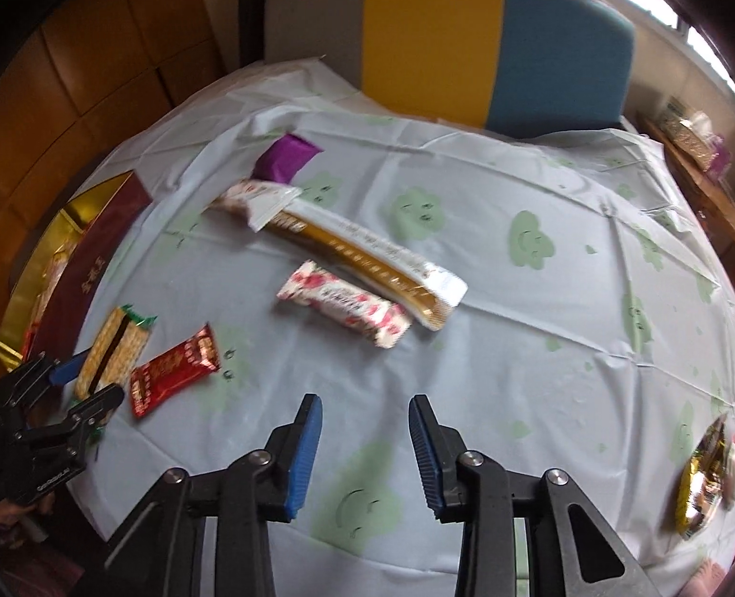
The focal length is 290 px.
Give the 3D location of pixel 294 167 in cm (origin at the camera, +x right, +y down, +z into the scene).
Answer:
(-6.7, -12.3, 24.7)

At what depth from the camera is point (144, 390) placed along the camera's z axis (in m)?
0.149

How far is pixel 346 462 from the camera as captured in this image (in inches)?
5.58

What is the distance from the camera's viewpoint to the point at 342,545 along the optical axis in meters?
0.115

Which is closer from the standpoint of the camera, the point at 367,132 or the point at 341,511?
the point at 341,511

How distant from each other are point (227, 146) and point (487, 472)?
1.353 feet

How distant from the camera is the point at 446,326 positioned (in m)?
0.183

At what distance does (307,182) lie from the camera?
0.855 ft

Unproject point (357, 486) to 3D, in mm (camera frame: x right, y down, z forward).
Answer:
(-5, 101, 134)

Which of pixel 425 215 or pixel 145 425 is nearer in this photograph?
pixel 145 425

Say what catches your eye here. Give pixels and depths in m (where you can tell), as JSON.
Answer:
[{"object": "gold-wrapped snack", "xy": [704, 479]}, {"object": "long gold stick pack", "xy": [366, 253], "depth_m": 0.202}, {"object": "purple packet", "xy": [285, 158], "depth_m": 0.240}, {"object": "white bar", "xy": [254, 200], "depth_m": 0.219}, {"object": "pink-flowered bar", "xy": [345, 303], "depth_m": 0.178}]

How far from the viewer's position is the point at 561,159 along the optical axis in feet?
1.618

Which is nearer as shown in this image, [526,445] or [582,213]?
[526,445]

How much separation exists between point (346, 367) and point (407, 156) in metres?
0.222

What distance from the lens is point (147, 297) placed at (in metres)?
0.203

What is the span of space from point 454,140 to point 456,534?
1.197ft

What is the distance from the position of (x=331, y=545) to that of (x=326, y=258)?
18.6 centimetres

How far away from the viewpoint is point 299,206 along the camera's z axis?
232 millimetres
